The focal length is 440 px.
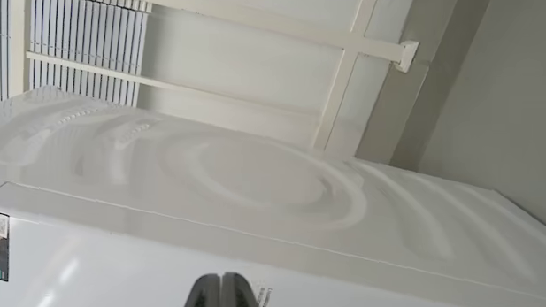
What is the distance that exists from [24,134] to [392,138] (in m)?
0.884

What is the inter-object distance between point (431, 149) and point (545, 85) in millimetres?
357

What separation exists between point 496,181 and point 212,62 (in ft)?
2.283

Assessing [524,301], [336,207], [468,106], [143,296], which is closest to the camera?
[143,296]

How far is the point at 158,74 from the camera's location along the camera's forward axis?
1.144 metres

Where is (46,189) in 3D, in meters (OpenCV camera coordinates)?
(-0.198, 0.030, 0.355)

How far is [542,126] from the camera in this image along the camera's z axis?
792mm

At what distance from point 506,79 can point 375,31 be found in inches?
15.84

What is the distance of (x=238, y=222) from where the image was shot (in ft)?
1.267

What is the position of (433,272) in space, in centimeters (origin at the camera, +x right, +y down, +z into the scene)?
(14.1, 10.7, 40.0)

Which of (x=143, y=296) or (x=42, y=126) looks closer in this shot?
(x=143, y=296)

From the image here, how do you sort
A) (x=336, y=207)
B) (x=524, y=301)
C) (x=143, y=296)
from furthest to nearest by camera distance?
(x=336, y=207), (x=524, y=301), (x=143, y=296)

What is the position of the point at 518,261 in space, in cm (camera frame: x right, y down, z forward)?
(25.3, 11.4, 48.0)

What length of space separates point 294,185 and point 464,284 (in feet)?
0.667

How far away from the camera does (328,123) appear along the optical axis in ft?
3.817

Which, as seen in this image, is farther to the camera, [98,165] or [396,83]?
[396,83]

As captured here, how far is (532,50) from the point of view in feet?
2.877

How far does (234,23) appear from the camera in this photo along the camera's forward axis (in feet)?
3.695

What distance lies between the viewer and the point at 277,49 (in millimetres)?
1160

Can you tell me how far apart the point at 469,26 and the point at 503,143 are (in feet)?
1.171

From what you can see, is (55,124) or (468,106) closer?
(55,124)

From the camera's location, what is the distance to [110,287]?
33.2cm

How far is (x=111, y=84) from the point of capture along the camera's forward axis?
1114 millimetres
